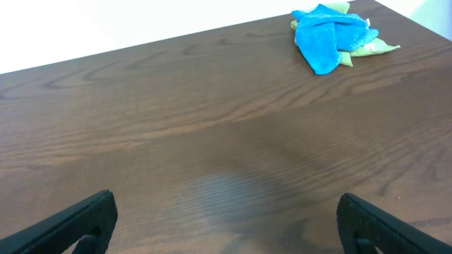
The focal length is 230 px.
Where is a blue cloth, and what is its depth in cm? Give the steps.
Location: (332, 31)
Edges: (300, 50), (348, 14)
Apparent size = √((348 − 300)² + (50 − 14)²) = 60 px
Real size ≈ 12.8 cm
Distance from the camera = focal length × real size / apparent size = 230 × 12.8 / 60 = 49.1 cm
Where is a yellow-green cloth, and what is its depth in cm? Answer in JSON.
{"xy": [376, 48], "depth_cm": 47.4}
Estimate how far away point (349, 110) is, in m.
0.385
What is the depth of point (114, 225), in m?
0.097
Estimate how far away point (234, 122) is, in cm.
39.3
